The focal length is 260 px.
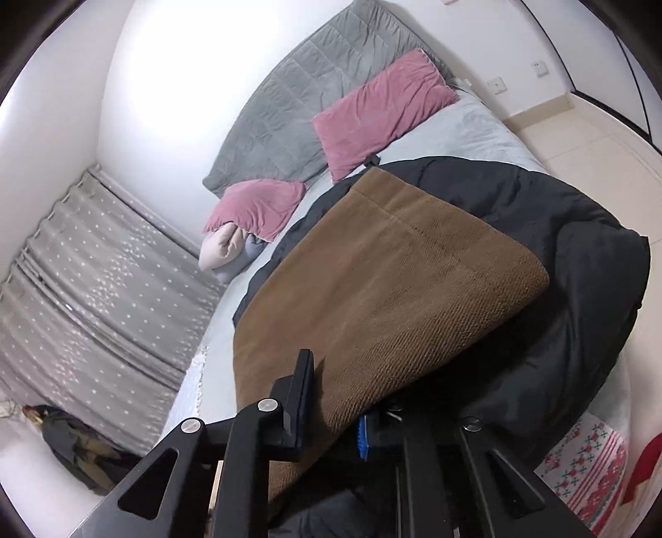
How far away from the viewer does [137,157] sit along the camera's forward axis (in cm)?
164.3

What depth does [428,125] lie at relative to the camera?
0.659 meters

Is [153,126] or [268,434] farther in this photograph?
[153,126]

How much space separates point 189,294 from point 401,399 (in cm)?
257.0

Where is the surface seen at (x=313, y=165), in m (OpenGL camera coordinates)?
(-0.101, 0.677, -1.294)

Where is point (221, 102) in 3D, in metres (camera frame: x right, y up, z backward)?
(-0.689, 1.155, -1.157)

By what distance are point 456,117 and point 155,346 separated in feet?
8.371

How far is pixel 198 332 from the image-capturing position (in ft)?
7.028

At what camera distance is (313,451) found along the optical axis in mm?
73

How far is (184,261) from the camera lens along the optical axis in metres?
2.274

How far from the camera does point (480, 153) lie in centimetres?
39.0

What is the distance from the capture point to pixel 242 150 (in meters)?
1.346

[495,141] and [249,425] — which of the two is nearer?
[249,425]

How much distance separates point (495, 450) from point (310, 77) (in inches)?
54.41

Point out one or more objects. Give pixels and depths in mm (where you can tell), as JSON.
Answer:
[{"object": "black puffy jacket", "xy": [579, 290]}, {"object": "grey headboard", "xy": [315, 83], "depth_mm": 933}]

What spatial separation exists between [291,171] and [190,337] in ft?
5.722

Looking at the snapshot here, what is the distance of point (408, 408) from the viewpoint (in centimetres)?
7.1

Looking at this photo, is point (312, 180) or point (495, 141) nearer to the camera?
point (495, 141)
